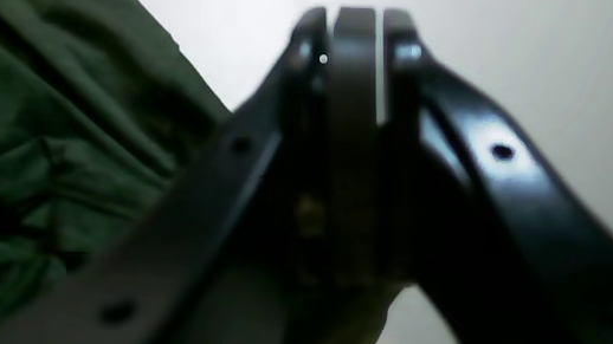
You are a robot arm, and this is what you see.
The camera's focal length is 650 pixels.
Operator: How far back from the lens is the point at (586, 252), in meters?
Robot: 0.064
Operator: What's the additional depth of the point at (537, 7) compared with the point at (23, 122), in meters?
Robot: 0.097
Operator: Going by depth from the camera, is the point at (497, 170) the nearer one relative to the point at (561, 39)? Yes or no?
Robot: yes
Operator: Between the point at (446, 134) and the point at (44, 228), which is at greater depth?
Robot: point at (44, 228)
Operator: Between the point at (561, 39) and the point at (23, 122), how far is it, in meters?
Robot: 0.300
Operator: Let me check the distance from the point at (586, 252) to the point at (44, 228). I need it in meters.
Robot: 0.261
Operator: So how far is the point at (497, 170) from the point at (537, 7), in meters?
Robot: 0.356
